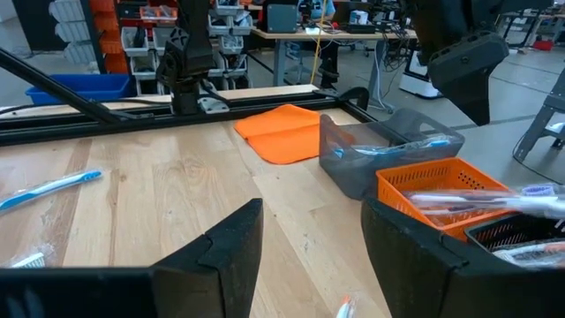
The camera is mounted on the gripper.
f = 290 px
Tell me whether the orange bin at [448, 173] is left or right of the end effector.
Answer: That's right.
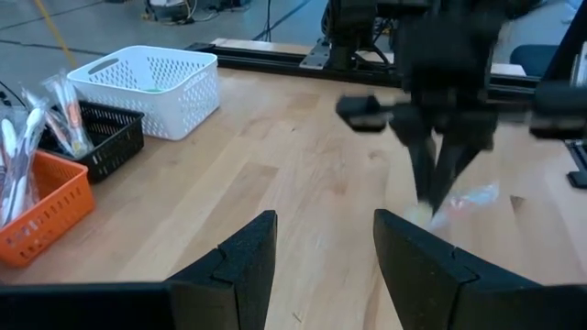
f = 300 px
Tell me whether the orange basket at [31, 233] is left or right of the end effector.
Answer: That's left.
